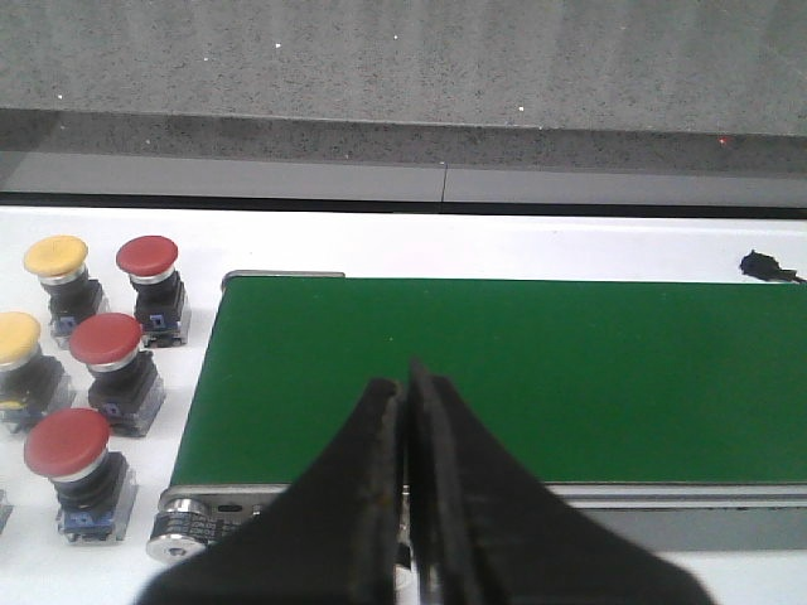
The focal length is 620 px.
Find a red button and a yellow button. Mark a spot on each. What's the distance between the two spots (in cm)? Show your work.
Red button: at (68, 440), depth ≈ 30.6 cm
Yellow button: at (57, 255), depth ≈ 40.8 cm
Offset across the image ≈ 11.3 cm
Depth offset = 40.8 − 30.6 = 10.2 cm
Straight-line distance = √(offset across the image² + depth offset²) = √(11.3² + 10.2²) = 15.2 cm
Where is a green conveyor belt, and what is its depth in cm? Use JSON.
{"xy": [603, 381], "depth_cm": 35.6}
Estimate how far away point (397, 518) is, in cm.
8.9
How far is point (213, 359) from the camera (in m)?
0.36
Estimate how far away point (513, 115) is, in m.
0.54
